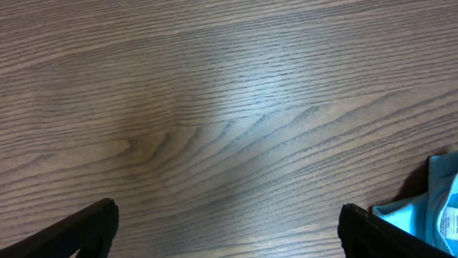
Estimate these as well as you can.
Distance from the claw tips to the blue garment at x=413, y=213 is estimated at 9 inches.
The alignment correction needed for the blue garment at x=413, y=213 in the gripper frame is 7 inches to the right and 4 inches down.
